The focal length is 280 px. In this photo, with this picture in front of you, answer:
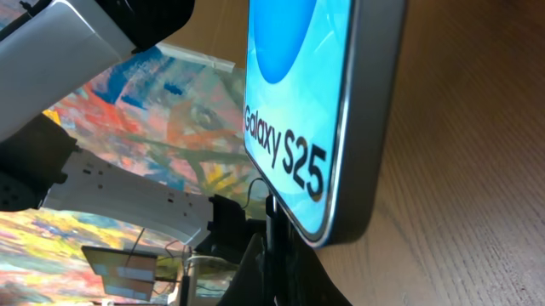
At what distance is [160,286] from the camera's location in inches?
83.14

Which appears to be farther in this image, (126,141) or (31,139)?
(126,141)

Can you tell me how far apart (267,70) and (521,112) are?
0.729 ft

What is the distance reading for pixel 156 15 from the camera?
0.190 meters

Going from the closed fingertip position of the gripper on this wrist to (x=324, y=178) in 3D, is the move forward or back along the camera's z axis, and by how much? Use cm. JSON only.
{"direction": "back", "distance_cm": 5.4}

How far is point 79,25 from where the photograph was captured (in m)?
0.186

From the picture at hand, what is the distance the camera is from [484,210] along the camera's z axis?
0.209m

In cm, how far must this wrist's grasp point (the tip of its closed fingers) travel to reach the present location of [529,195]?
19.7

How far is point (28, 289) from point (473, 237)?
365.5 cm

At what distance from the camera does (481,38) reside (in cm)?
23.4

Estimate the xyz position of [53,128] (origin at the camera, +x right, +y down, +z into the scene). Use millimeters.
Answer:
(-249, -27, 314)

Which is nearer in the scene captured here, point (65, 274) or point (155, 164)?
point (155, 164)

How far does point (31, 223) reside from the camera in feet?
5.501

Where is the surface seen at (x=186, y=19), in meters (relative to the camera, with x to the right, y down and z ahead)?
(-0.062, -0.098, 0.204)

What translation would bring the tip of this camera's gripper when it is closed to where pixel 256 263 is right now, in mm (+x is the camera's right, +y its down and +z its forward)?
(-3, -5, -22)

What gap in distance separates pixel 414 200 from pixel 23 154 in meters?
0.396

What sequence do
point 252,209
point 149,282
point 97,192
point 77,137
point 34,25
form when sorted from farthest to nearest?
point 149,282
point 77,137
point 252,209
point 97,192
point 34,25

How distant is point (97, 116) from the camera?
1.015m

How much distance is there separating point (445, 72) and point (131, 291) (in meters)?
2.449

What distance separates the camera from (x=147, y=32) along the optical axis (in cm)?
19.7

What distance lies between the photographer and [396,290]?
270 mm

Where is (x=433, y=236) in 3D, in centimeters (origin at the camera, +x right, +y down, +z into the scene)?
(14.6, 7.6, 24.3)

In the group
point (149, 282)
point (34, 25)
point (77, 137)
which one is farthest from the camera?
point (149, 282)

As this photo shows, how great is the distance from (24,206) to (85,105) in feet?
2.727

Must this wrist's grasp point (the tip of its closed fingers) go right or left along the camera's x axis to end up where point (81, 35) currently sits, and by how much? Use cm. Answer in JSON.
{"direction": "left", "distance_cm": 13.1}

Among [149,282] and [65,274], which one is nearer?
[149,282]

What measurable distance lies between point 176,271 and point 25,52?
2.023m
